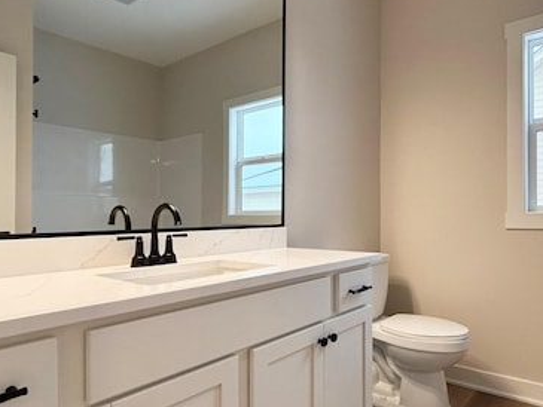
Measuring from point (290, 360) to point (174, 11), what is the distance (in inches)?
53.2

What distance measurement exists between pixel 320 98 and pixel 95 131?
1.15 m

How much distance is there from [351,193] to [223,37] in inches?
43.2

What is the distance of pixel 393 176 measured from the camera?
248 cm

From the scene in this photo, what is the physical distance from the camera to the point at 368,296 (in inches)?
58.2

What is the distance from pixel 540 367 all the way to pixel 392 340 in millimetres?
874

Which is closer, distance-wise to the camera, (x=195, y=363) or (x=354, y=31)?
(x=195, y=363)

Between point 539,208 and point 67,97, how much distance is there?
2193 mm

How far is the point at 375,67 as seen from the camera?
2.54m

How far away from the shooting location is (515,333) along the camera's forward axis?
1.92 meters

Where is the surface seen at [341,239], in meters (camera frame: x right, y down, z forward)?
(0.42, 0.22, 2.22)

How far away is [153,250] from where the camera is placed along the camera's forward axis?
54.9 inches

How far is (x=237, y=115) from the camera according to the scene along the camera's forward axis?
176cm

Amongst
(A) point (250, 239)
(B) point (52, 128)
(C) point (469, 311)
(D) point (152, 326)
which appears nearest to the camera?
(D) point (152, 326)

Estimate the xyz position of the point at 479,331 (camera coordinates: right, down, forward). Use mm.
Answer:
(1218, 753, 2049)

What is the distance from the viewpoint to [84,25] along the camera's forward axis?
139cm

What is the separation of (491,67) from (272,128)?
1.32 meters

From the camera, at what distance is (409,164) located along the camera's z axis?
239 centimetres

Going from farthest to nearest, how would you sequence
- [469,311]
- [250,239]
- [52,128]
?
[469,311], [250,239], [52,128]

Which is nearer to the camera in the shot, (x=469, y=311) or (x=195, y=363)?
(x=195, y=363)

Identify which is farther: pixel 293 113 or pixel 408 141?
pixel 408 141

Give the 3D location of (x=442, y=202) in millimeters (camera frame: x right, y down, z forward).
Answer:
(1059, -3, 2229)

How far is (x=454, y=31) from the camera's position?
87.2 inches
